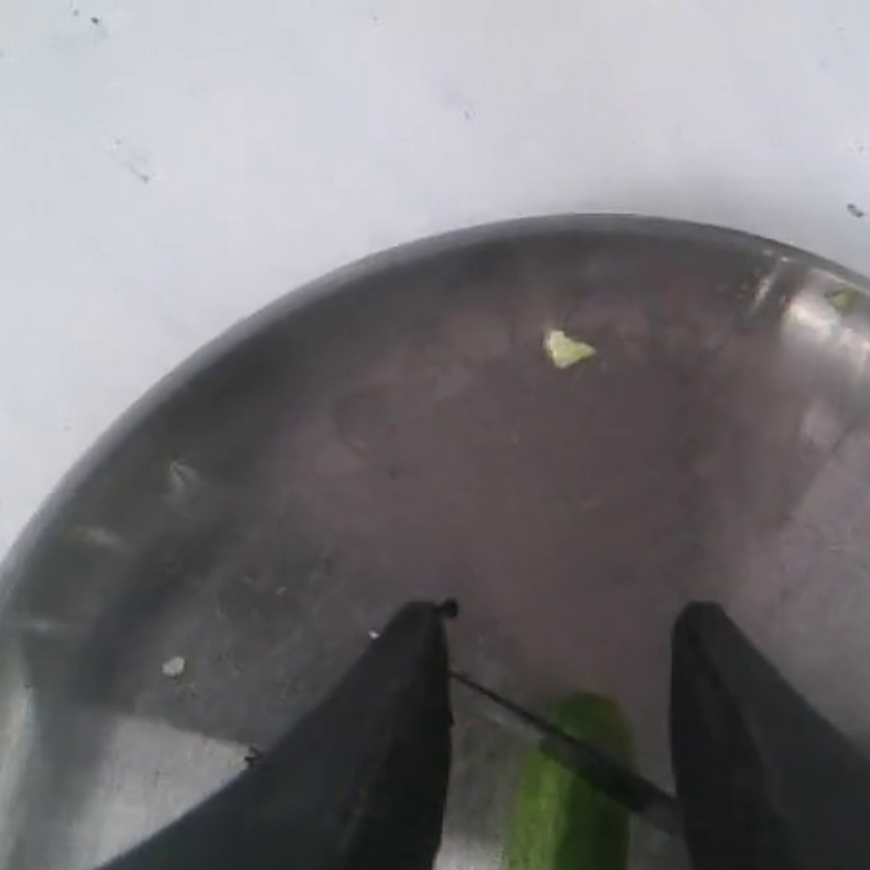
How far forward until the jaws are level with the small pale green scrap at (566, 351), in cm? 10.0 cm
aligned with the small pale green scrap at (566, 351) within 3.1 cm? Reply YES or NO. YES
